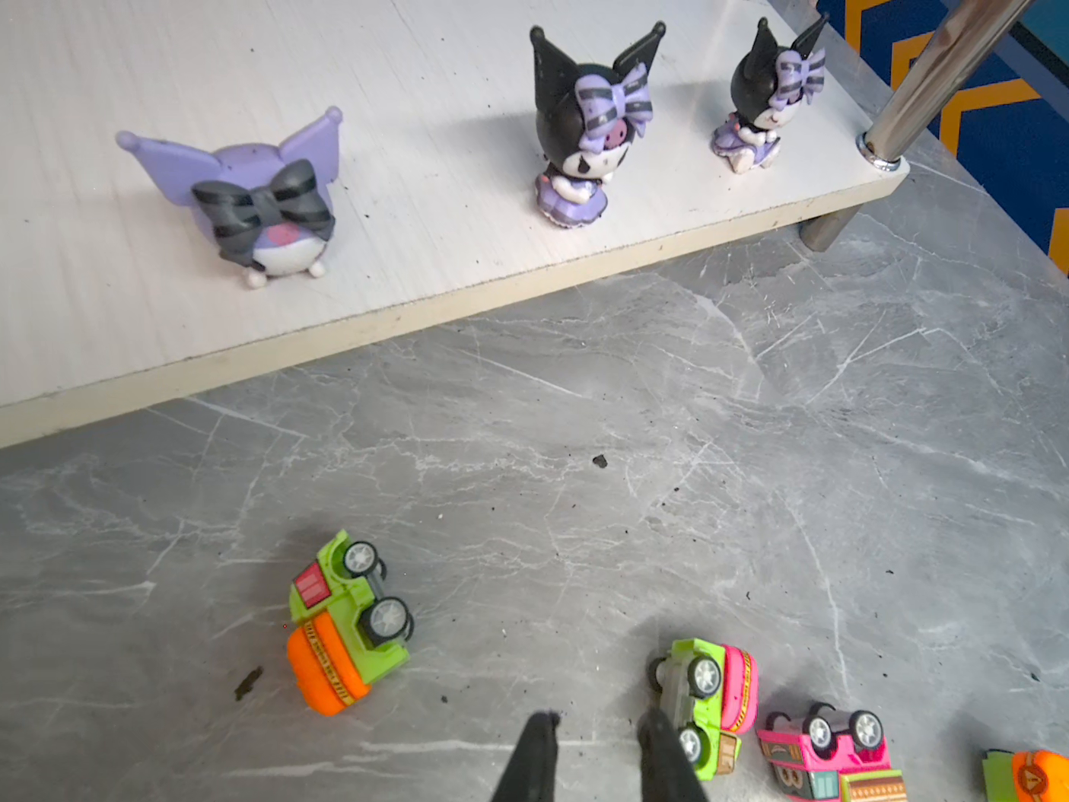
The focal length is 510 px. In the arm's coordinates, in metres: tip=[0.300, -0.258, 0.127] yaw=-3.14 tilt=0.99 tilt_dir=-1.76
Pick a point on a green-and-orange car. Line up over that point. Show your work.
Green-and-orange car: pixel (349, 625)
Spot straight below the gripper: (507, 744)
Error right in the picture ≈ -0.059 m
Error up in the picture ≈ 0.033 m
Picture right, in the arm's axes = (cos(yaw), sin(yaw)) = (cos(-3.14), sin(-3.14)) = (-1.000, -0.002)
Picture up, in the arm's axes = (-sin(yaw), cos(yaw)) = (0.002, -1.000)
Move = error right · picture right + error up · picture up = -0.059 · (-1.000, -0.002) + 0.033 · (0.002, -1.000) = (0.059, -0.033) m
Target = tip + move = (0.300, -0.258) + (0.059, -0.033) = (0.359, -0.291) m
Length of the move = √(0.059² + (-0.033)²) = 0.068 m
Already lined up (within 0.02 m)? 0.068 ≥ 0.02, so no
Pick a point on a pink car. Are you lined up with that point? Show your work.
Pink car: pixel (831, 759)
Spot straight below the gripper: (507, 744)
Error right in the picture ≈ 0.118 m
Error up in the picture ≈ -0.006 m
Picture right, in the arm's axes = (cos(yaw), sin(yaw)) = (cos(-3.14), sin(-3.14)) = (-1.000, -0.002)
Picture up, in the arm's axes = (-sin(yaw), cos(yaw)) = (0.002, -1.000)
Move = error right · picture right + error up · picture up = 0.118 · (-1.000, -0.002) + (-0.006) · (0.002, -1.000) = (-0.118, 0.006) m
Target = tip + move = (0.300, -0.258) + (-0.118, 0.006) = (0.182, -0.252) m
Length of the move = √((-0.118)² + 0.006²) = 0.118 m
Lined up (within 0.02 m)? 0.118 ≥ 0.02, so no
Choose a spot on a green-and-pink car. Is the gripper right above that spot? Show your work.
Green-and-pink car: pixel (709, 704)
Spot straight below the gripper: (507, 744)
Error right in the picture ≈ 0.070 m
Error up in the picture ≈ 0.011 m
Picture right, in the arm's axes = (cos(yaw), sin(yaw)) = (cos(-3.14), sin(-3.14)) = (-1.000, -0.002)
Picture up, in the arm's axes = (-sin(yaw), cos(yaw)) = (0.002, -1.000)
Move = error right · picture right + error up · picture up = 0.070 · (-1.000, -0.002) + 0.011 · (0.002, -1.000) = (-0.070, -0.011) m
Target = tip + move = (0.300, -0.258) + (-0.070, -0.011) = (0.230, -0.269) m
Length of the move = √((-0.070)² + (-0.011)²) = 0.071 m
Lined up (within 0.02 m)? 0.071 ≥ 0.02, so no
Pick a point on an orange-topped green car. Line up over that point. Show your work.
Orange-topped green car: pixel (1049, 797)
Spot straight below the gripper: (507, 744)
Error right in the picture ≈ 0.215 m
Error up in the picture ≈ -0.020 m
Picture right, in the arm's axes = (cos(yaw), sin(yaw)) = (cos(-3.14), sin(-3.14)) = (-1.000, -0.002)
Picture up, in the arm's axes = (-sin(yaw), cos(yaw)) = (0.002, -1.000)
Move = error right · picture right + error up · picture up = 0.215 · (-1.000, -0.002) + (-0.020) · (0.002, -1.000) = (-0.215, 0.020) m
Target = tip + move = (0.300, -0.258) + (-0.215, 0.020) = (0.085, -0.238) m
Length of the move = √((-0.215)² + 0.020²) = 0.216 m
Already lined up (within 0.02 m)? 0.216 ≥ 0.02, so no
